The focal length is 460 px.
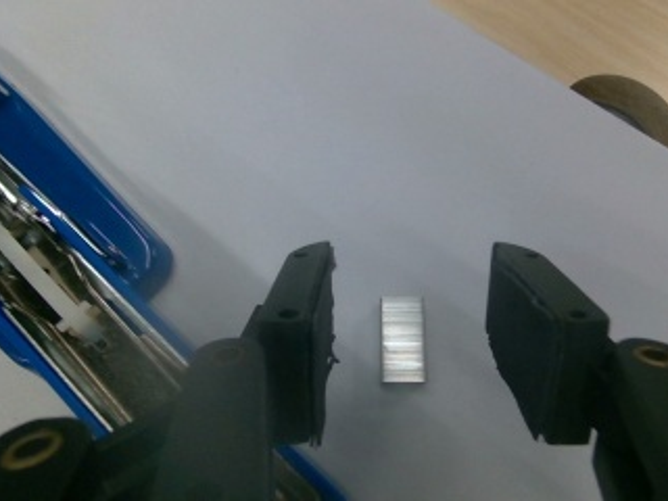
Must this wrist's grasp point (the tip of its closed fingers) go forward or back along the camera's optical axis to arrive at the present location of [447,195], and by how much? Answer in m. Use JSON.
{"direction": "forward", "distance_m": 0.038}

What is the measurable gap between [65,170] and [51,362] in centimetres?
7.1

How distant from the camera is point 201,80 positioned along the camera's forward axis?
172 mm

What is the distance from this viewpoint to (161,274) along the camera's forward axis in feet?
0.463

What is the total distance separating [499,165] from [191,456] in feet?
0.441

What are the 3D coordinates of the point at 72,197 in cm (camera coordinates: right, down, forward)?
(-8.0, -1.6, 14.5)

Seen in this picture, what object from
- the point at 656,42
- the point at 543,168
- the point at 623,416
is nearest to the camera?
the point at 623,416

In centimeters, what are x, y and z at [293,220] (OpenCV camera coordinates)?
(-1.3, -1.0, 15.0)

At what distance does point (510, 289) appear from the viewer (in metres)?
0.083

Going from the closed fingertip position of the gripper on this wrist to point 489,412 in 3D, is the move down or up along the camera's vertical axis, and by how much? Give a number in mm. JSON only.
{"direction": "down", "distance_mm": 39}

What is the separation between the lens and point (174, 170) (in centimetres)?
15.9

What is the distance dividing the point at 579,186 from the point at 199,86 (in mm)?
140

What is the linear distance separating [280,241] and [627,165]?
0.397 feet

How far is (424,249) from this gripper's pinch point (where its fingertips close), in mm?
34

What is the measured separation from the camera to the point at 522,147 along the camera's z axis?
0.503ft

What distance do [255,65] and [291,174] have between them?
4.9cm

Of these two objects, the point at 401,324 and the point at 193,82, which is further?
the point at 193,82

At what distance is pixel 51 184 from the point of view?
0.148 meters

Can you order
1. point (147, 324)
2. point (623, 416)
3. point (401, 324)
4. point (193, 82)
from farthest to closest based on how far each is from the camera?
point (193, 82) → point (401, 324) → point (147, 324) → point (623, 416)

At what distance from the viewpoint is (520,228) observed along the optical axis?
0.469 feet

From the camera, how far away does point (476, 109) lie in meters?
0.160

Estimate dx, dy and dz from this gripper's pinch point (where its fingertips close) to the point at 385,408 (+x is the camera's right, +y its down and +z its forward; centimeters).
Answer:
(-0.4, 3.8, 1.6)

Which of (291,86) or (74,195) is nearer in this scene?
(74,195)

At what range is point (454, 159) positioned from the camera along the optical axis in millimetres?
153

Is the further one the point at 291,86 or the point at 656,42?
the point at 656,42

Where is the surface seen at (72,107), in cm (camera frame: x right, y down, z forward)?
(-9.4, -5.2, 17.2)

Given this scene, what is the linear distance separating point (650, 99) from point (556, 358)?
17.3 centimetres
